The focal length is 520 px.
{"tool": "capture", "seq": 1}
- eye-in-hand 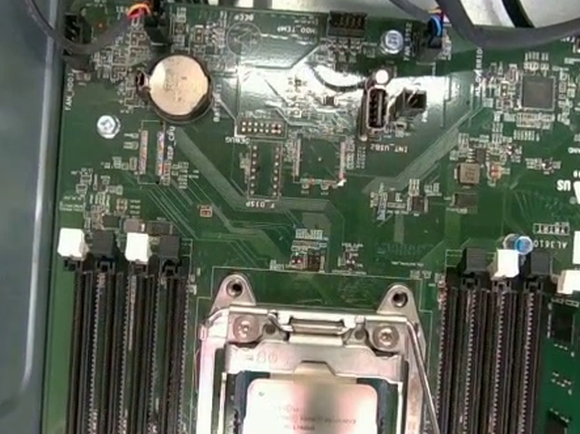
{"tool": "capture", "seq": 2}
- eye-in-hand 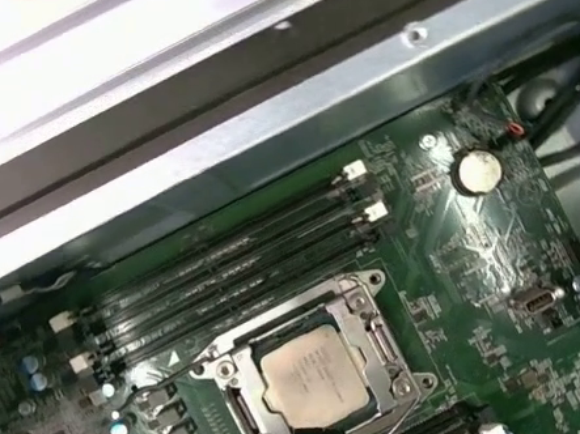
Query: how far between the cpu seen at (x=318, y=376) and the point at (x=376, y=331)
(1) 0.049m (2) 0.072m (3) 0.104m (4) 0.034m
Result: 4
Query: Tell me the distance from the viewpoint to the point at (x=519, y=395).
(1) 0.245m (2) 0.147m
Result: 1
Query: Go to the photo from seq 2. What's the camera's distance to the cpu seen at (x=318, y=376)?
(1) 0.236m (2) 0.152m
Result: 1
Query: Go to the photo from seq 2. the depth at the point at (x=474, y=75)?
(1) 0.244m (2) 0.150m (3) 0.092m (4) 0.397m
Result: 1
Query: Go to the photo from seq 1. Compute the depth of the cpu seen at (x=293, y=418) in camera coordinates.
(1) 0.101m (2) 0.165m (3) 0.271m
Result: 2
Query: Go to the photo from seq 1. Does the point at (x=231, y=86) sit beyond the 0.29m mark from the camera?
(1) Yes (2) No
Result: 2
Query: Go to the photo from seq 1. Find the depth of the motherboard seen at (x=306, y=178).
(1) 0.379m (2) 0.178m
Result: 2
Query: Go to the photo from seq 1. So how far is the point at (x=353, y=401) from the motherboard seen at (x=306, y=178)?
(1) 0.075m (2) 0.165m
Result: 1
